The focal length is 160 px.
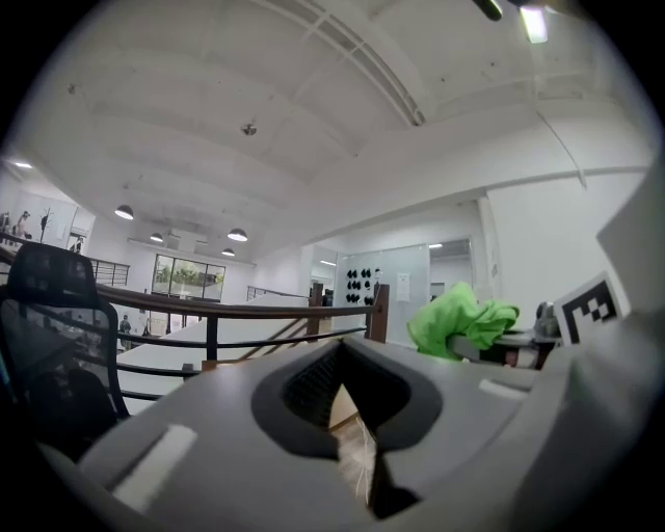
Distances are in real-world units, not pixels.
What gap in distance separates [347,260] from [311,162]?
3007 millimetres

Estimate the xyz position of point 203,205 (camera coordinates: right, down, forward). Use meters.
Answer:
(-3.928, -1.779, 3.670)

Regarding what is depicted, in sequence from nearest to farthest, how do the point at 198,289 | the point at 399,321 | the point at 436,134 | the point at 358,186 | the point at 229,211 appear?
1. the point at 436,134
2. the point at 358,186
3. the point at 399,321
4. the point at 229,211
5. the point at 198,289

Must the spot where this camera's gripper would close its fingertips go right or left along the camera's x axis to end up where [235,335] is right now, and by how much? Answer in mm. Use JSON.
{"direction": "left", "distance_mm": 1423}

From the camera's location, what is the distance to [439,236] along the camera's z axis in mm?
3055

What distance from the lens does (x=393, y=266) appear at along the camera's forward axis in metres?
3.783

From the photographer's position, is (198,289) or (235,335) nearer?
(235,335)

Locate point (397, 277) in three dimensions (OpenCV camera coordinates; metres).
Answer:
(1.519, 0.321, 3.662)

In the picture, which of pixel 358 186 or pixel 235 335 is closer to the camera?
pixel 235 335

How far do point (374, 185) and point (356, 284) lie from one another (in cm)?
304.0

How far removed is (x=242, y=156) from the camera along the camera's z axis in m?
2.418

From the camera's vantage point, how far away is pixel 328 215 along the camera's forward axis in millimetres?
2705

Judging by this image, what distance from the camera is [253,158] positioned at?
2.511 meters

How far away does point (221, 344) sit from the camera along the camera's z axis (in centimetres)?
71.7

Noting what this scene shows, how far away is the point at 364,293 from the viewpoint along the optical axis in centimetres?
431.3

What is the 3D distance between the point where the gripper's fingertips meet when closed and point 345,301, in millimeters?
4771

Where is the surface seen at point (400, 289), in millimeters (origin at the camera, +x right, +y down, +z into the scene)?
(1563, 588, 3559)

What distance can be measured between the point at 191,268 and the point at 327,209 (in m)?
6.115

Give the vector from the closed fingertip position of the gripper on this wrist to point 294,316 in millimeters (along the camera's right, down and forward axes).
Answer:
(-285, 299, 909)

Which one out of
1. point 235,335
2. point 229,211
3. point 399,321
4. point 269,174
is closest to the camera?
point 235,335

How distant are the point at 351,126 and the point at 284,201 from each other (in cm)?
269.2

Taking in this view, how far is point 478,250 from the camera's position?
2.455 m

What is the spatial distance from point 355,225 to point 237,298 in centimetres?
594.0

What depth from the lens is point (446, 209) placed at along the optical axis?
297.0 centimetres

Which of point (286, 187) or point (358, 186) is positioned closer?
point (358, 186)

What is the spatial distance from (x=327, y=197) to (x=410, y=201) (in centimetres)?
164.6

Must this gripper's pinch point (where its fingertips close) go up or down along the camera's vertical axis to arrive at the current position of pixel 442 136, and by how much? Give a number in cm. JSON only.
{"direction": "up", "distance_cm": 159.2}
